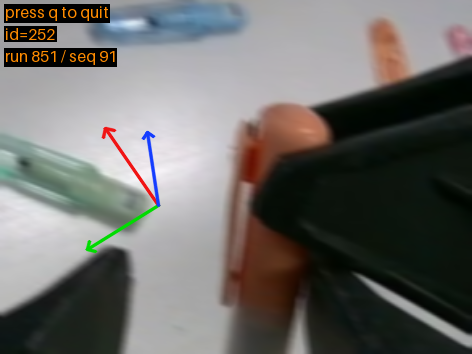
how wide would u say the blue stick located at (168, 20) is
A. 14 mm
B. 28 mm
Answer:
B
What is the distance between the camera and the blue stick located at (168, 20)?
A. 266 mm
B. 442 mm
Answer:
B
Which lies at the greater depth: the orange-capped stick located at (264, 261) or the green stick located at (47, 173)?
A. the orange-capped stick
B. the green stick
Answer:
B
